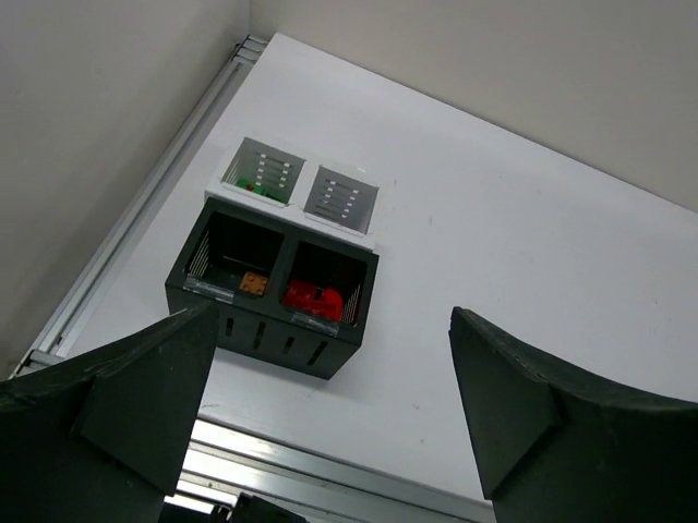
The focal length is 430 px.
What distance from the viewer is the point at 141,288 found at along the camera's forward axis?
499mm

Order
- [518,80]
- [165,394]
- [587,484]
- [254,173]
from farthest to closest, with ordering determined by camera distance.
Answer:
[518,80], [254,173], [165,394], [587,484]

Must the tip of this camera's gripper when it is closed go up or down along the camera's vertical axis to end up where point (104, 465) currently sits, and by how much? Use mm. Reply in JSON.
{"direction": "down", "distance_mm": 23}

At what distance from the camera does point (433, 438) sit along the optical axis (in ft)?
1.676

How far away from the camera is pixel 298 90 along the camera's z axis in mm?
750

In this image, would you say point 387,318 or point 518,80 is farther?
point 518,80

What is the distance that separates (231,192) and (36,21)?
0.667 feet

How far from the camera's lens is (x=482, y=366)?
112 mm

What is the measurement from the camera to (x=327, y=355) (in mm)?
440

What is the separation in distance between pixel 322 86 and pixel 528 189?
426 millimetres

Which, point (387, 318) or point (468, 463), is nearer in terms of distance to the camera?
point (468, 463)

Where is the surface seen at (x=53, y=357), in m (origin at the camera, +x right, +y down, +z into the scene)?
(-0.313, 0.098, 0.450)

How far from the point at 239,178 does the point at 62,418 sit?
19.68 inches

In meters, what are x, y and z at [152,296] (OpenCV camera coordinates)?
(-0.230, 0.037, 0.498)

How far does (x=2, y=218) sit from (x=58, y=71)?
139mm

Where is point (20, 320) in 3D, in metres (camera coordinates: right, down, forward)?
(-0.339, 0.057, 0.436)

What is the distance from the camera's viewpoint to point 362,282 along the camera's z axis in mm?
446

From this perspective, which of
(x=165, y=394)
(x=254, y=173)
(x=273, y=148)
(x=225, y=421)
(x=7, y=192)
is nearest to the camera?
(x=165, y=394)

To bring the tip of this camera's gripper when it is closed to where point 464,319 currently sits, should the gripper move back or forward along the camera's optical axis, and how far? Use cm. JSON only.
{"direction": "back", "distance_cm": 1.9}

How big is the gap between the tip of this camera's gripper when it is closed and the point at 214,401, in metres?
0.367

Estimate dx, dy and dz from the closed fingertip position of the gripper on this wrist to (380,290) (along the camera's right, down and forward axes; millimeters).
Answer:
(49, 18, 443)

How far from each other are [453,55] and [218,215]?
583 mm

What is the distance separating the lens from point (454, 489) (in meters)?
0.489

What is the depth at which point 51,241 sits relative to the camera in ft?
1.478

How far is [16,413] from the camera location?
2.39 inches

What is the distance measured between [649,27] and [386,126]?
0.438 m

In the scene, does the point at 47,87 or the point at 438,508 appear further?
the point at 438,508
